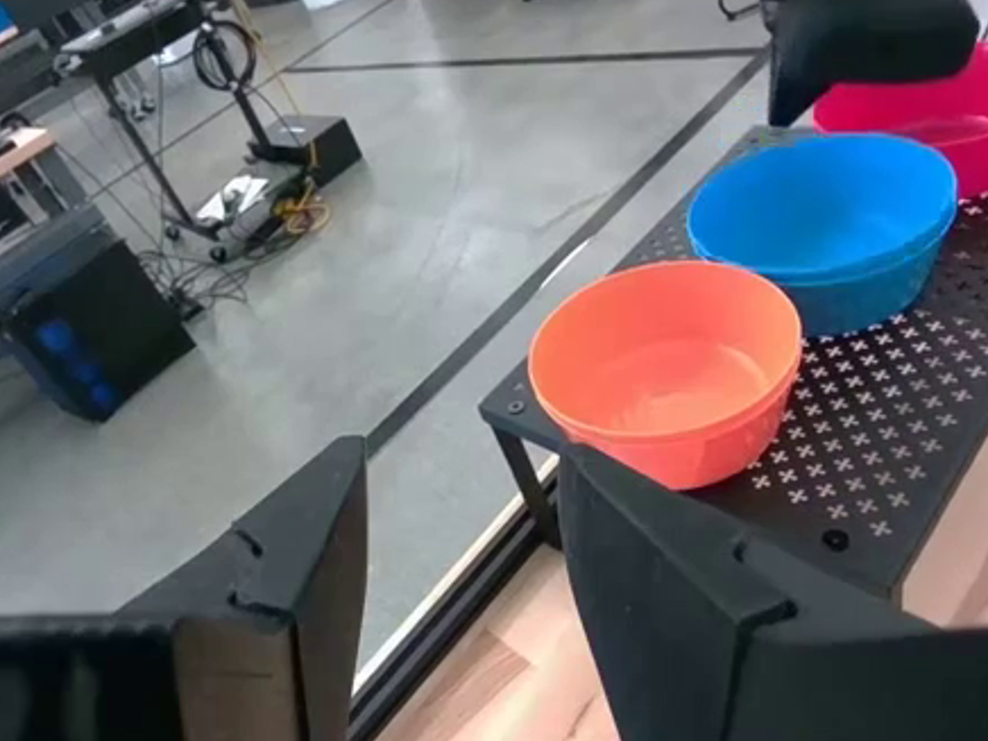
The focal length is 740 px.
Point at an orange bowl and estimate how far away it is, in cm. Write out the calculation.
Location: (671, 372)
Endpoints: (558, 306), (782, 415)
Apparent size = sqrt((782 - 558)**2 + (415 - 306)**2) = 249 px
Actual size ~ 11.6 cm
Depth = focal length * actual size / apparent size = 740 * 11.6 / 249 = 34.5 cm
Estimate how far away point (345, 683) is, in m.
0.090
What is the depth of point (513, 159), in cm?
291.6
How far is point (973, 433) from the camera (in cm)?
29.8
